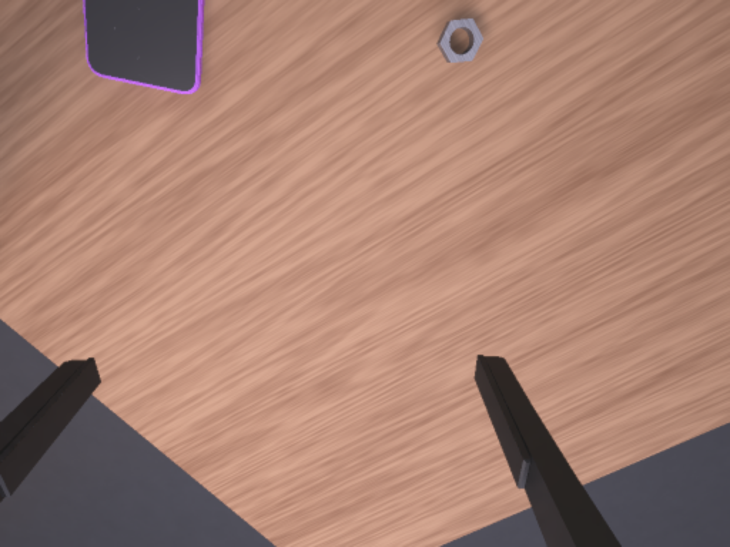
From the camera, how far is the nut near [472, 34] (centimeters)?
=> 30.2 centimeters
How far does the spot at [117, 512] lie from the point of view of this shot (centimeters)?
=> 145.0 centimeters
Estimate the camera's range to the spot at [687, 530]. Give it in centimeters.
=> 160.3 centimeters
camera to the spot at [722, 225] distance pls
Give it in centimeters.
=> 38.4 centimeters
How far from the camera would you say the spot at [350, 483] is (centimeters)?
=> 50.6 centimeters
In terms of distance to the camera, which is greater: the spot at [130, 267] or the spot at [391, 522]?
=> the spot at [391, 522]
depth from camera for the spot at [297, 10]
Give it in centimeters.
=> 30.2 centimeters
